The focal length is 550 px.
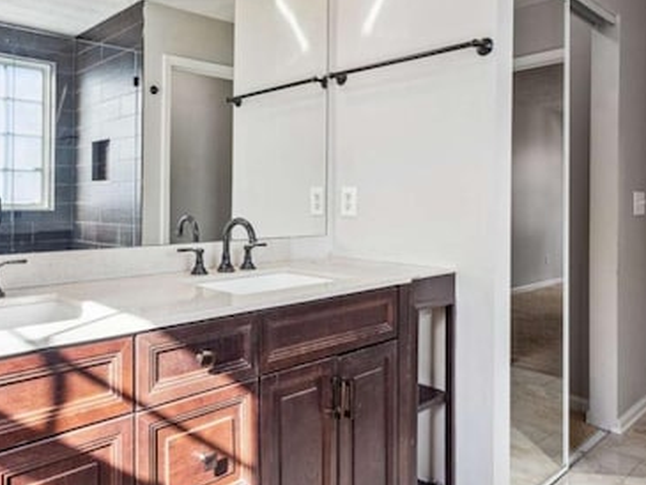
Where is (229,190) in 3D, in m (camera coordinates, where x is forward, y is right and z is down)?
(2.15, -0.38, -0.21)

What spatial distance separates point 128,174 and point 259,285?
23.4 inches

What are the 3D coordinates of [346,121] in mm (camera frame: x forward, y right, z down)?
(2365, 90, -525)

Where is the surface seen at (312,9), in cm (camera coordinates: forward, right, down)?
(236, -5, -102)

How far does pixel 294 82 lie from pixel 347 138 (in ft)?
1.11

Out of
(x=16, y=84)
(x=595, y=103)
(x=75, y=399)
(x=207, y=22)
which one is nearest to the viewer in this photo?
(x=75, y=399)

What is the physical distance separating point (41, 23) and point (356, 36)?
1261 millimetres

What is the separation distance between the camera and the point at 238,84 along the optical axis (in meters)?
2.18

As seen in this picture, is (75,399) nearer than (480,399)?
Yes

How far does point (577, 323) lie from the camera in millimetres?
3354

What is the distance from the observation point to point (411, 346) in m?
1.91

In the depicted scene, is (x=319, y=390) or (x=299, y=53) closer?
(x=319, y=390)

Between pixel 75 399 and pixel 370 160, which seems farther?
pixel 370 160

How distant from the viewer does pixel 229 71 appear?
2133 mm

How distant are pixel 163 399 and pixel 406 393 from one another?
0.92 m

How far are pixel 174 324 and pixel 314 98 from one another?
1453 mm

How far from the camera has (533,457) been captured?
7.95 feet

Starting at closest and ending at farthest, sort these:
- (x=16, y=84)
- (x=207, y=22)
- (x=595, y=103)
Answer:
(x=16, y=84) < (x=207, y=22) < (x=595, y=103)

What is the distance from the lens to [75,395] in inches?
42.3

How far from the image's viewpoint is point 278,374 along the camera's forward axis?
1.50 metres

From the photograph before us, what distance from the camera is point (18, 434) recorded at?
39.3 inches

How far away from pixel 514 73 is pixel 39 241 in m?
1.73

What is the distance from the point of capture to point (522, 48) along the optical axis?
213 centimetres
